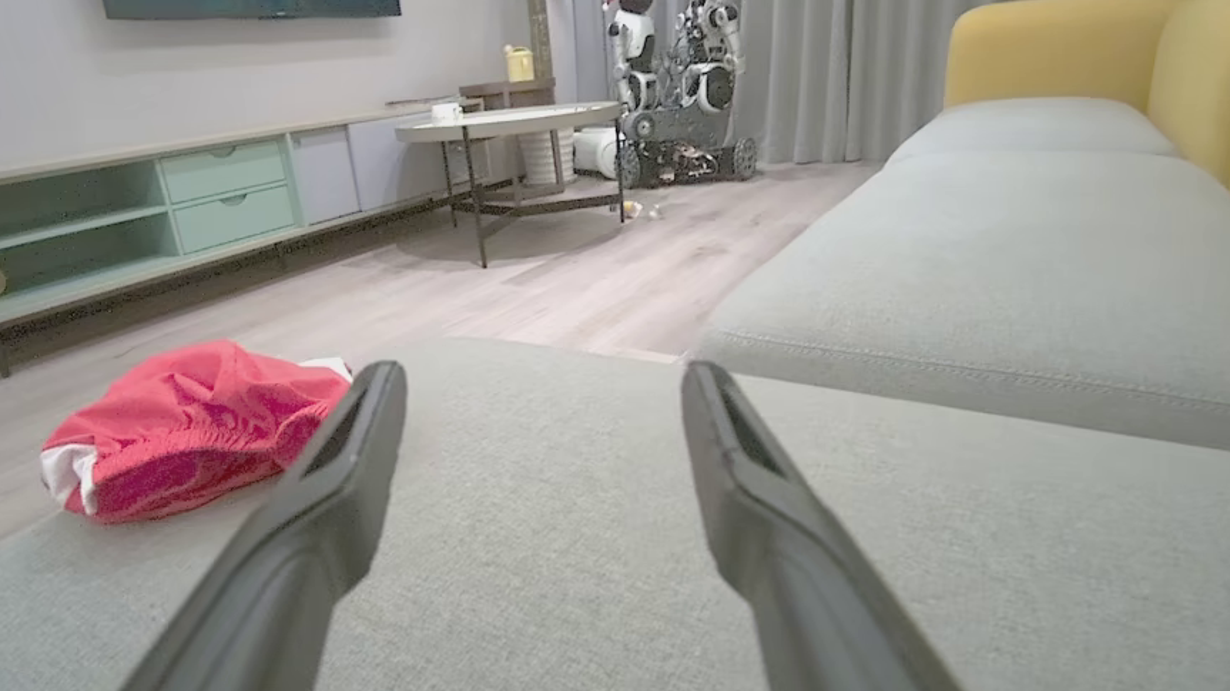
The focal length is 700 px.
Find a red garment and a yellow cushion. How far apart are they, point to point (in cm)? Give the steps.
Red garment: pixel (207, 419), depth ≈ 42.0 cm
Yellow cushion: pixel (1220, 23), depth ≈ 135.3 cm
Gap across the image ≈ 170.8 cm
Depth gap = 135.3 − 42.0 = 93.3 cm
Distance = √(gap across the image² + depth gap²) = √(170.8² + 93.3²) = 194.6 cm
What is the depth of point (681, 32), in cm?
350.3
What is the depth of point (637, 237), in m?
2.50
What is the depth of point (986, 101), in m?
2.40
